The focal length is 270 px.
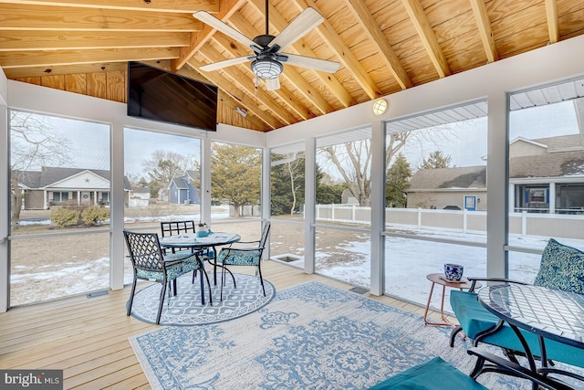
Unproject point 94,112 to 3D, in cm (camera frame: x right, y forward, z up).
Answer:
(-275, 377, 114)

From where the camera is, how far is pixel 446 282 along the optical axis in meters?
2.69

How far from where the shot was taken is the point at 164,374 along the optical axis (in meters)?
2.11

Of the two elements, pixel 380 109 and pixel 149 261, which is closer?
pixel 149 261

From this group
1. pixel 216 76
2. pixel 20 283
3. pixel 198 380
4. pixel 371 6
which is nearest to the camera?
pixel 198 380

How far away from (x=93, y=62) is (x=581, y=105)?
524cm

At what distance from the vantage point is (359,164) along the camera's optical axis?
4.25 metres

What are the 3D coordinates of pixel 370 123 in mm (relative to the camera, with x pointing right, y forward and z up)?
(1150, 3943, 1037)

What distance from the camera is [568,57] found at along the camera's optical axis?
7.97 ft

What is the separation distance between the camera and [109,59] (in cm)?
337

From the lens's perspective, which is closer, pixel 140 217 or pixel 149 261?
pixel 149 261

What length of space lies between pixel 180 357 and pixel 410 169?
338 centimetres

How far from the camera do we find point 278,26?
2979 millimetres

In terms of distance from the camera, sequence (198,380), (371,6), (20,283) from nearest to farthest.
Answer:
1. (198,380)
2. (371,6)
3. (20,283)

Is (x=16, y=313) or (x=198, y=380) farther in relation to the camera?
(x=16, y=313)

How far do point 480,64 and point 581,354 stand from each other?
2.77 m

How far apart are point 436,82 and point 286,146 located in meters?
2.96

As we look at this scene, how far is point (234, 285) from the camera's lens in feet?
13.3

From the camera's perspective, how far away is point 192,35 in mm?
3520

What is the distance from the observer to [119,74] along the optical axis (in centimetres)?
400

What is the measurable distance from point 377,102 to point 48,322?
4.77 meters

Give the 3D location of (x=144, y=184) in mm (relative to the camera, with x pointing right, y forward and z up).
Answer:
(-2314, 4250, 158)

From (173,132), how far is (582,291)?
5099mm
